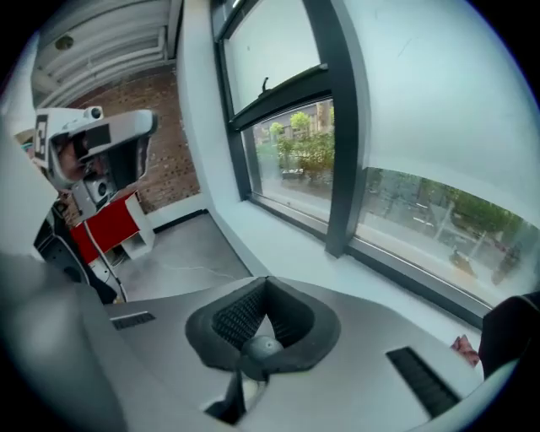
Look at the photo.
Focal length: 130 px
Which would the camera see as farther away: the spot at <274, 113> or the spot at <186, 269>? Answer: The spot at <186, 269>.
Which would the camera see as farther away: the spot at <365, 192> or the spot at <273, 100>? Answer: The spot at <273, 100>.
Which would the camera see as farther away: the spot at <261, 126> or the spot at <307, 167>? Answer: The spot at <261, 126>.
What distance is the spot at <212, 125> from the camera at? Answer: 33.5 inches.
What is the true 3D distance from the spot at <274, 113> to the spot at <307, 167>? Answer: 13.5 inches.
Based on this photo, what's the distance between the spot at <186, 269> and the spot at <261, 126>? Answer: 53.0 inches.
